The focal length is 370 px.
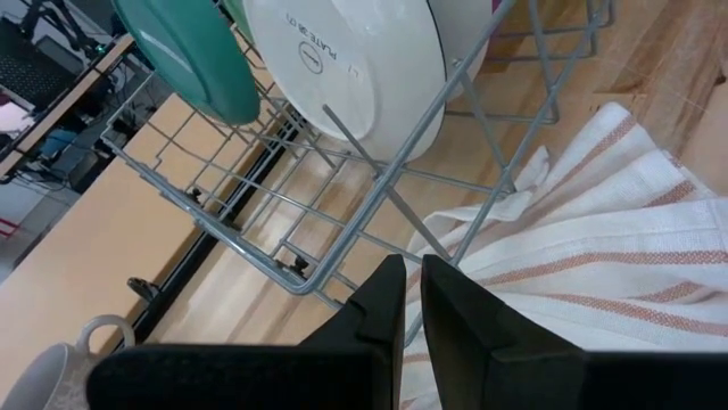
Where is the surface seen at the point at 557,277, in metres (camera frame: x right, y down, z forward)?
(0.110, 0.039, 0.211)

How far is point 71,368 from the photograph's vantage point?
0.351 m

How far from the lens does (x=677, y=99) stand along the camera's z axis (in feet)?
0.863

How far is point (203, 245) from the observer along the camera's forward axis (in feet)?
1.644

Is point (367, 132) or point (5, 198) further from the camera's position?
point (5, 198)

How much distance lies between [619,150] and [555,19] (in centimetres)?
22.7

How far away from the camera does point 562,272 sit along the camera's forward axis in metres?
0.210

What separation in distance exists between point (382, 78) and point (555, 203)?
0.140 meters

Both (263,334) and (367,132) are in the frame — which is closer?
(367,132)

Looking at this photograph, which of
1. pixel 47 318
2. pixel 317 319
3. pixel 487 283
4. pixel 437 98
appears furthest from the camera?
pixel 47 318

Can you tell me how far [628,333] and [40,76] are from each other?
3364 millimetres

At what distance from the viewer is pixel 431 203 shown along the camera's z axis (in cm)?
33.5

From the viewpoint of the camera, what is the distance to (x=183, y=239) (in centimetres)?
56.1

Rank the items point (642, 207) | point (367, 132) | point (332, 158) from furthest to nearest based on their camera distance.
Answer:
point (332, 158)
point (367, 132)
point (642, 207)

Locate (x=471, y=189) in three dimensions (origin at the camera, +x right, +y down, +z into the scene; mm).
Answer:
(91, -17, 320)

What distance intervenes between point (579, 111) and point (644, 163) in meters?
0.113

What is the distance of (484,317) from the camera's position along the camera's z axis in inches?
2.64

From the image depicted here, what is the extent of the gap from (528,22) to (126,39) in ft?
9.712

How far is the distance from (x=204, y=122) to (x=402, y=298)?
0.828 meters

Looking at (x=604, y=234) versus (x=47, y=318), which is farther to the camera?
(x=47, y=318)

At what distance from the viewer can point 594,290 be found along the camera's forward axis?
19.9cm

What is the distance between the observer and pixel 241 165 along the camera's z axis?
22.57 inches

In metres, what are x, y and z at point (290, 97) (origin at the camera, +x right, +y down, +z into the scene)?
(-0.068, -0.099, 0.327)
